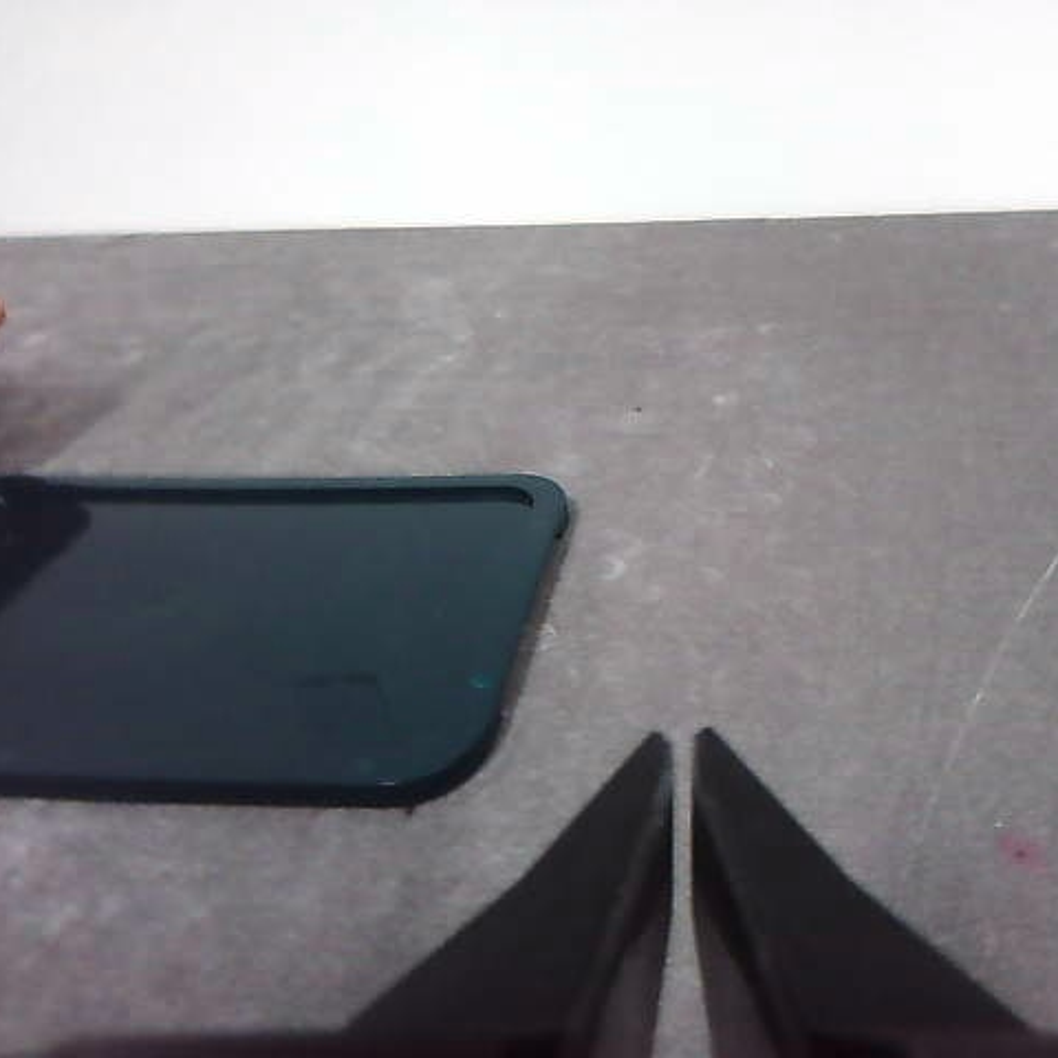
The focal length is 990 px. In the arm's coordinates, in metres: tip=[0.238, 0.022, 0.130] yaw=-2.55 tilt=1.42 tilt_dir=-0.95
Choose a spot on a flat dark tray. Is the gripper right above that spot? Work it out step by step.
Flat dark tray: at (241, 640)
Where the gripper would land: below the image
Error right in the image ≈ -0.157 m
Error up in the image ≈ 0.174 m
Image right, in the arm's axes = (cos(yaw), sin(yaw)) = (cos(-2.55), sin(-2.55)) = (-0.830, -0.558)
Image up, in the arm's axes = (-sin(yaw), cos(yaw)) = (0.558, -0.830)
Move = error right * image right + error up * image up = -0.157 * (-0.830, -0.558) + 0.174 * (0.558, -0.830) = (0.227, -0.057) m
Goal = tip + move = (0.238, 0.022) + (0.227, -0.057) = (0.465, -0.035) m
Distance to move = sqrt(0.227^2 + (-0.057)^2) = 0.234 m
Lined up (within 0.02 m)? 0.234 >= 0.02, so no
